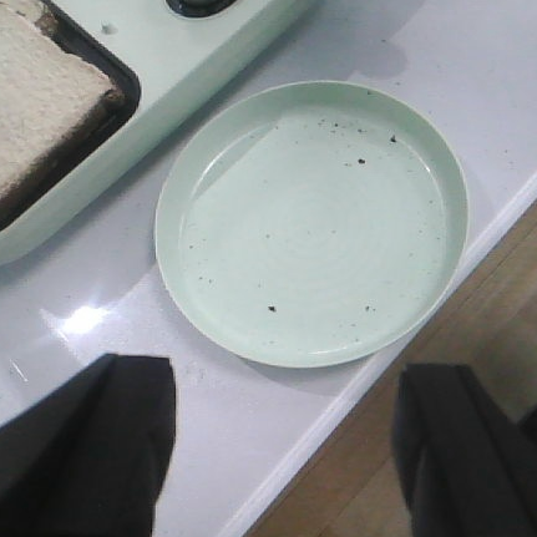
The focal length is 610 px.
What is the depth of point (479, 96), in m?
0.390
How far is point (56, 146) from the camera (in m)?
0.330
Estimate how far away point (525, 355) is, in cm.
102.6
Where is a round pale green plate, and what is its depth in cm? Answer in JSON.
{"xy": [310, 217], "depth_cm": 37.5}
